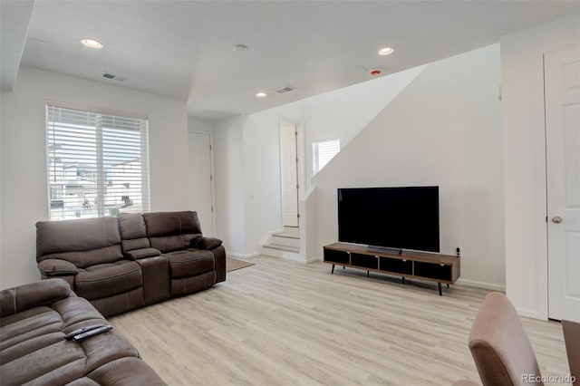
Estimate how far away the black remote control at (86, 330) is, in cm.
168.9
